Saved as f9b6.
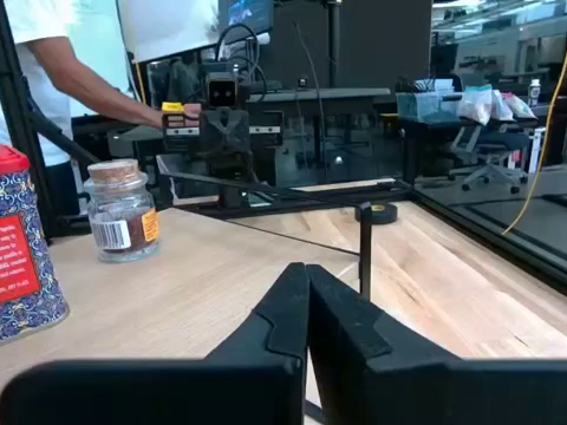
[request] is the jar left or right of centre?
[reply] left
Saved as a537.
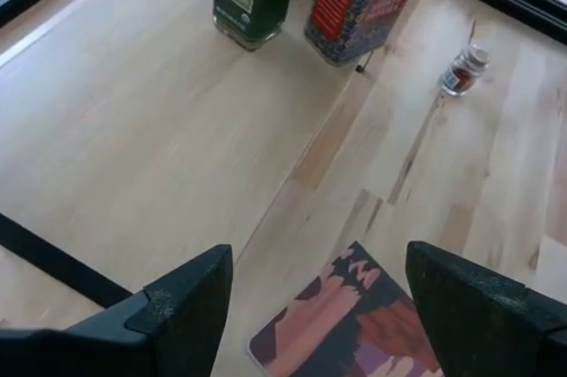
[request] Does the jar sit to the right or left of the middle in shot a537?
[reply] right
